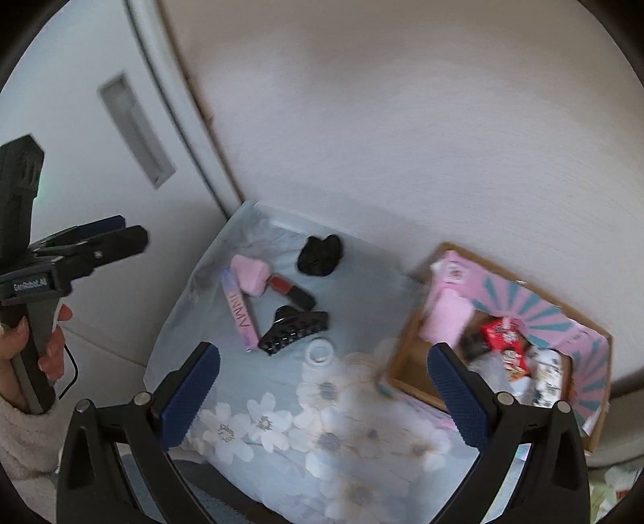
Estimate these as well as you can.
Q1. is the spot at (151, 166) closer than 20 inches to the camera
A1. Yes.

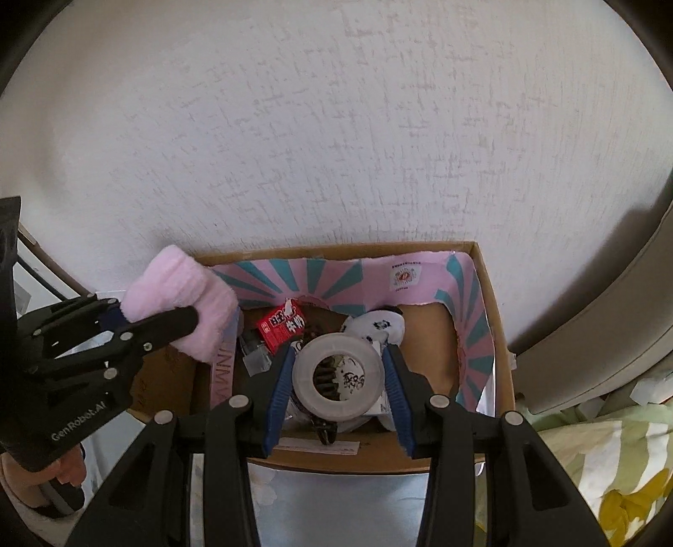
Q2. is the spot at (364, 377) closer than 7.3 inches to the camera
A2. Yes.

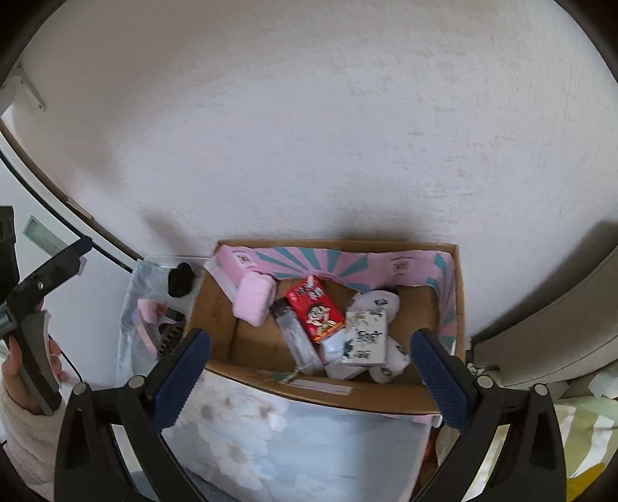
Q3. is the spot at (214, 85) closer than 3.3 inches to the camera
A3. No.

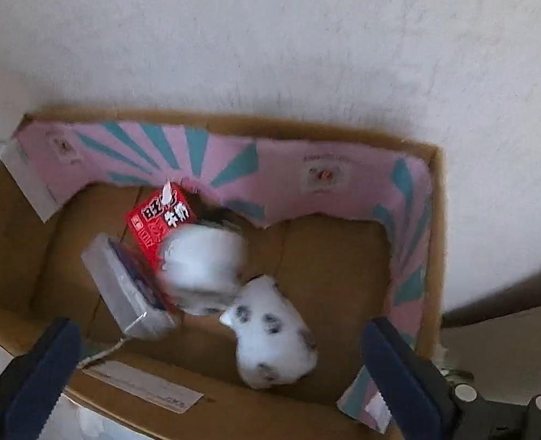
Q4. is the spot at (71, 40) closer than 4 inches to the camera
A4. No.

